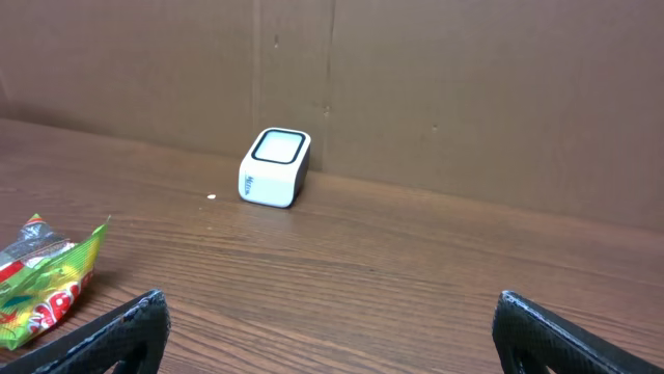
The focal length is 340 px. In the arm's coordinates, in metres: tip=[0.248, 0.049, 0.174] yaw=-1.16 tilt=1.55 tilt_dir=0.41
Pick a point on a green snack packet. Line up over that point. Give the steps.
Green snack packet: at (47, 264)
Going straight down, the gripper lands: below the image
Gap right in the image ~ -0.234 m
Gap up in the image ~ 0.159 m
Image right, in the arm's axes = (cos(yaw), sin(yaw)) = (cos(-1.16), sin(-1.16)) = (0.399, -0.917)
Image up, in the arm's axes = (-sin(yaw), cos(yaw)) = (0.917, 0.399)
Move = gap right * image right + gap up * image up = -0.234 * (0.399, -0.917) + 0.159 * (0.917, 0.399) = (0.052, 0.278) m
New position = tip + move = (0.248, 0.049) + (0.052, 0.278) = (0.300, 0.327) m
Distance to move = sqrt(0.052**2 + 0.278**2) = 0.283 m
Lined up before moving (within 0.02 m)? 0.283 >= 0.02, so no
